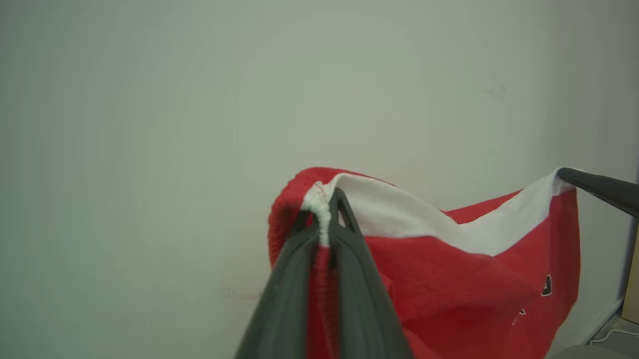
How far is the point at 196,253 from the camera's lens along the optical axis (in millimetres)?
229

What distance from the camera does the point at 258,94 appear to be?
0.245m

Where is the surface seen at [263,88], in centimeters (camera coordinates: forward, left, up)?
(24.7, 5.7, 9.3)

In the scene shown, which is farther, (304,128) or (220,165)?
(304,128)

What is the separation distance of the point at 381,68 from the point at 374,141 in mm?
93

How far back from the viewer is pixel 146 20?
195mm

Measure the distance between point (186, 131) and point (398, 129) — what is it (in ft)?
0.848

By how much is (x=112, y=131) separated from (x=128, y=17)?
95 millimetres

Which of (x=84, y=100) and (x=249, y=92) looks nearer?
(x=84, y=100)

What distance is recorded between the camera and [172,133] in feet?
0.696

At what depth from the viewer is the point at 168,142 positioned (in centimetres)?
21.1

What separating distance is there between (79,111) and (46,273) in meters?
0.127

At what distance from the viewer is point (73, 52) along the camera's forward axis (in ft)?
0.574

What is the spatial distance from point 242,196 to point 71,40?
0.182 m

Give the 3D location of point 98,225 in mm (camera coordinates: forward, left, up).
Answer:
(192, 177, -37)

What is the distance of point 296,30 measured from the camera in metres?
0.257

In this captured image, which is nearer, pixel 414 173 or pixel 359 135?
pixel 359 135

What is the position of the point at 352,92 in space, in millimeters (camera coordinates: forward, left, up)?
(296, -39, 105)

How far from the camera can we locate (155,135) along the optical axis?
0.677ft

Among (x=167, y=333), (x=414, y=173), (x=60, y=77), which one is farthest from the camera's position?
(x=414, y=173)

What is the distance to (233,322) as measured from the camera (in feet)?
0.817

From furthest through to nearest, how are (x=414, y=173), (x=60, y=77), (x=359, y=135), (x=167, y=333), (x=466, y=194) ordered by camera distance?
(x=466, y=194) > (x=414, y=173) > (x=359, y=135) > (x=167, y=333) > (x=60, y=77)

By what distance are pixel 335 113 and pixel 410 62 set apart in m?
0.147
